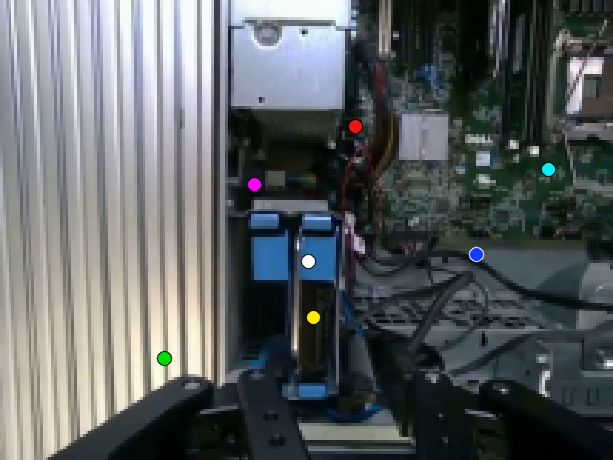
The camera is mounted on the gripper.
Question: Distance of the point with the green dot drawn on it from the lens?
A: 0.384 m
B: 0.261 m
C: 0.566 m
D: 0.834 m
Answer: A

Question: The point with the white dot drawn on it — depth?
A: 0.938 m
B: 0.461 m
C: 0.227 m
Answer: C

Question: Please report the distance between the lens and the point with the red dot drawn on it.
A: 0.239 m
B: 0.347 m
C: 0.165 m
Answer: B

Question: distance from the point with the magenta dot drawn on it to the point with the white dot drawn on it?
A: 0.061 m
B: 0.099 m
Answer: A

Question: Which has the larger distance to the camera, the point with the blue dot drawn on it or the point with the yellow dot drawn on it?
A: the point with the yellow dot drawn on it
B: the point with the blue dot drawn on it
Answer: B

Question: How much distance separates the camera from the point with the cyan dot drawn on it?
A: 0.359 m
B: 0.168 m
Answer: A

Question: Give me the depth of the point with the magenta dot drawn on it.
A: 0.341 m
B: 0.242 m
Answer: B

